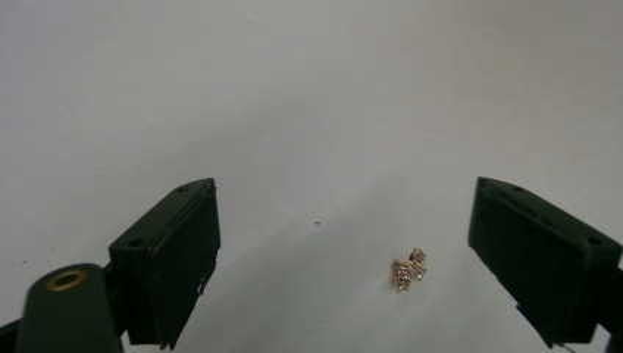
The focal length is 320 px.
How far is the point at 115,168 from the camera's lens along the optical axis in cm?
15.2

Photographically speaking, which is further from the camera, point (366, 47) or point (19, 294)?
point (366, 47)

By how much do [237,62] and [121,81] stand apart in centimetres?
6.7

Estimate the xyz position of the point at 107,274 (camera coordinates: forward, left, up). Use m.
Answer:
(0.065, 0.042, -0.020)

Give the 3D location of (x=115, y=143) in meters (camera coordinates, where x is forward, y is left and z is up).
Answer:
(0.160, 0.099, 0.017)

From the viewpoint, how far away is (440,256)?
0.137 metres

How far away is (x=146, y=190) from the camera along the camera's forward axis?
0.482 feet

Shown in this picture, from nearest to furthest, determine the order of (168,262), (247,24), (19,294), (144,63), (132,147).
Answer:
(168,262), (19,294), (132,147), (144,63), (247,24)

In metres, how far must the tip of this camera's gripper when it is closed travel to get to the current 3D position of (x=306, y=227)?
0.034

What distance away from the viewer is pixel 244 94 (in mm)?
180

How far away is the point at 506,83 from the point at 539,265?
0.160m

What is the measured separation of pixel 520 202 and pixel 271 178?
0.103 m

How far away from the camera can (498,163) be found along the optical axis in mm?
163

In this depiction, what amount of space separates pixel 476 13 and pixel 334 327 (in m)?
0.235

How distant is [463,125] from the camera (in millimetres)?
175

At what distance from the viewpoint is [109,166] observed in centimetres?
15.2

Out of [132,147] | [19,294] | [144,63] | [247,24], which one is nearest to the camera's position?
[19,294]

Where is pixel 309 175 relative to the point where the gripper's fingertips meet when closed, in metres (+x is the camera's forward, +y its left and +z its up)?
(0.041, 0.011, 0.008)

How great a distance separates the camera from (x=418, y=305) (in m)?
0.126

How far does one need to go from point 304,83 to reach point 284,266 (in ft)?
0.351

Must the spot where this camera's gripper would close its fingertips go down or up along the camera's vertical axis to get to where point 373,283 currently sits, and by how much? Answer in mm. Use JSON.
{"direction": "down", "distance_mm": 36}

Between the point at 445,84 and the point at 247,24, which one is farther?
the point at 247,24

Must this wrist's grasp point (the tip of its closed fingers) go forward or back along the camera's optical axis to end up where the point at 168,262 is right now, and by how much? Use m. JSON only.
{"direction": "back", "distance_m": 0.044}

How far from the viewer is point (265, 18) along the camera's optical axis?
0.710 ft

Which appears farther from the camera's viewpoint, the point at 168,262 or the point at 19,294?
the point at 19,294

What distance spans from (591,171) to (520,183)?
41 mm

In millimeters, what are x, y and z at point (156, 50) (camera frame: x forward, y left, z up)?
(195, 96, 78)
